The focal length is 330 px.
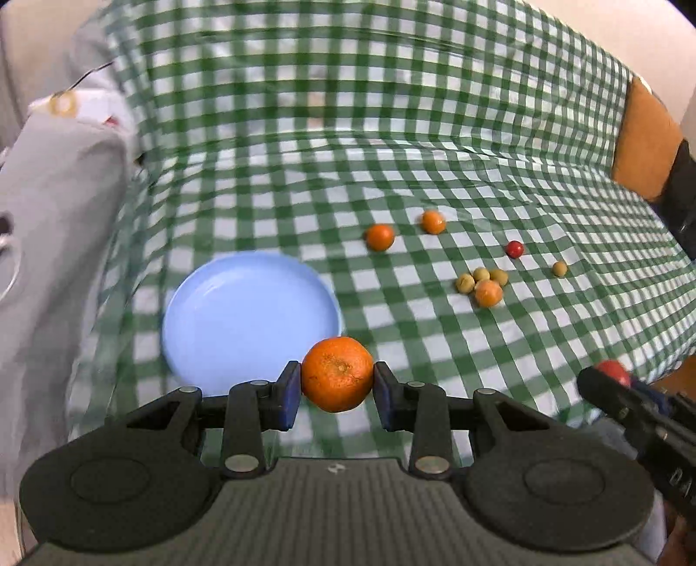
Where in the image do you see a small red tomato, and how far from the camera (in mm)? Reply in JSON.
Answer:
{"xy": [514, 249], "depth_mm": 472}

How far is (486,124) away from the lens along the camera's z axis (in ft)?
2.13

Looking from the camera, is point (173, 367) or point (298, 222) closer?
point (173, 367)

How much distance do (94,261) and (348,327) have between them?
35.3 cm

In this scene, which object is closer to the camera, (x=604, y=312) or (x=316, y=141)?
(x=604, y=312)

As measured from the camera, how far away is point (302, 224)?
467mm

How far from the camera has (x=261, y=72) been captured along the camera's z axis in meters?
0.49

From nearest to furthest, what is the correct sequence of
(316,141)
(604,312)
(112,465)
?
(112,465)
(604,312)
(316,141)

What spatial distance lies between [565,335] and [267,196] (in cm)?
51.0

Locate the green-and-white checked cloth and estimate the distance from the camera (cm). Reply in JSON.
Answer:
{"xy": [392, 166], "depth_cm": 57.9}

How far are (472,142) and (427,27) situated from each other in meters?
0.30

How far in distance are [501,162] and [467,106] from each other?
0.15 meters

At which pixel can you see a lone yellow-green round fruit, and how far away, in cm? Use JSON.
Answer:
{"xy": [560, 269], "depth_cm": 46.0}

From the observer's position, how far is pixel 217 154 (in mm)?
548

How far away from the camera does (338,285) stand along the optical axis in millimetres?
410

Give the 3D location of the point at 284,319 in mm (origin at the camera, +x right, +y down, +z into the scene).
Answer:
(-61, 33, 362)

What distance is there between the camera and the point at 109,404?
252 millimetres

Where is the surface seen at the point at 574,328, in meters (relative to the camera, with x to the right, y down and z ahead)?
(0.367, 0.059, 0.404)

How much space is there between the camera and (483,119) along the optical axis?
64.0 cm

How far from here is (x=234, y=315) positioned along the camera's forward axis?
35.7cm
